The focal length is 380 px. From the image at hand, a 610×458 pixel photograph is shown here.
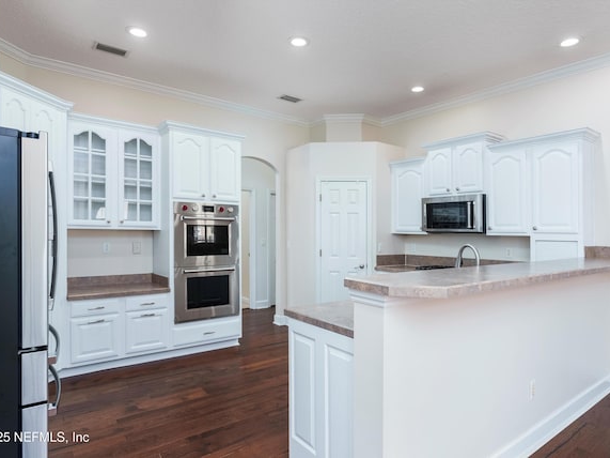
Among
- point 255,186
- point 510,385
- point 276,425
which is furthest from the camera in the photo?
point 255,186

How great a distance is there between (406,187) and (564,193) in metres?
1.86

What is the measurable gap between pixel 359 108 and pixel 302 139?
102cm

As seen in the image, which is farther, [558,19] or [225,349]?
[225,349]

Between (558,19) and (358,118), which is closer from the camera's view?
(558,19)

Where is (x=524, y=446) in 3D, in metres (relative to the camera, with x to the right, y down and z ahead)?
(1.33, 1.32, 2.29)

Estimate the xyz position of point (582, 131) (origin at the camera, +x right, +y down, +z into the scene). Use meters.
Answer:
(2.45, -0.86, 3.32)

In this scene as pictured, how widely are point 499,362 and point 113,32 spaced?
3.77 meters

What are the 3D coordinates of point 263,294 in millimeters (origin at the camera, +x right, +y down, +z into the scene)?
(-744, 1177, 6869)

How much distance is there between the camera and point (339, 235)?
5.10 metres

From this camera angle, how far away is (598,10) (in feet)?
9.12

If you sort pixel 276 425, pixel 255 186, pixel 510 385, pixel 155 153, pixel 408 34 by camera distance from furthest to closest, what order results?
pixel 255 186, pixel 155 153, pixel 408 34, pixel 276 425, pixel 510 385

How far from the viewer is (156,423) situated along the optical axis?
108 inches

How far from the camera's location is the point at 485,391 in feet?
6.78

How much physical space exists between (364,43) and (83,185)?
303 centimetres

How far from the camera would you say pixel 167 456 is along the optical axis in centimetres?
233

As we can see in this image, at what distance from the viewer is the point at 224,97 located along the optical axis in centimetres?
481

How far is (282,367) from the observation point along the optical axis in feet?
12.6

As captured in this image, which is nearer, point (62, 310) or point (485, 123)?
point (62, 310)

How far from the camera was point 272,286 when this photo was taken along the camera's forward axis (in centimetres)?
708

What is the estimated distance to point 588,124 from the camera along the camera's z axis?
11.9 feet

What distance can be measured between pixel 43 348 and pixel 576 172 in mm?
4024

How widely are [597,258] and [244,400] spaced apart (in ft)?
11.0
